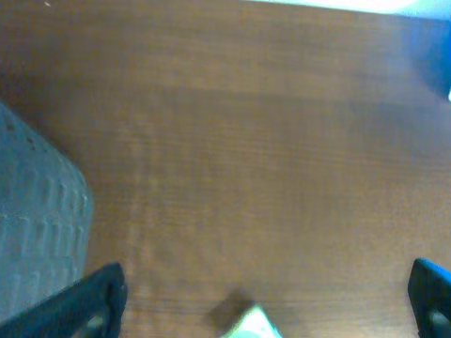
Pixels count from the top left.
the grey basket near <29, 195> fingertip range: 8.0 in
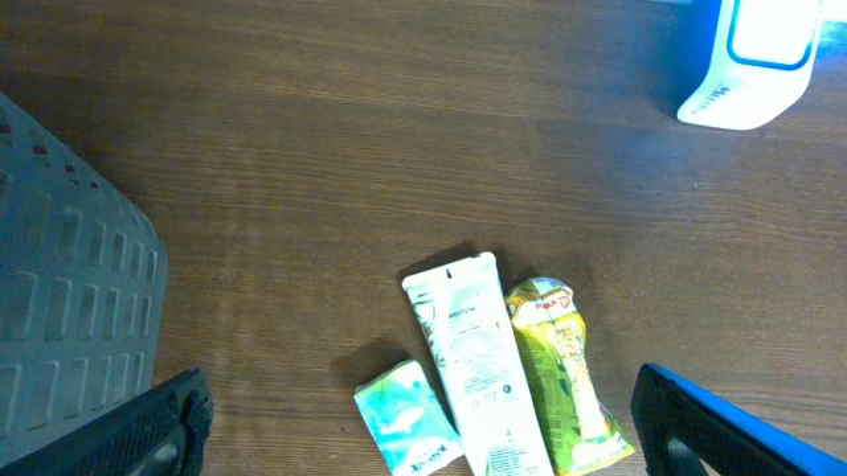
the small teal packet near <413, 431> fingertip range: 9.2 in
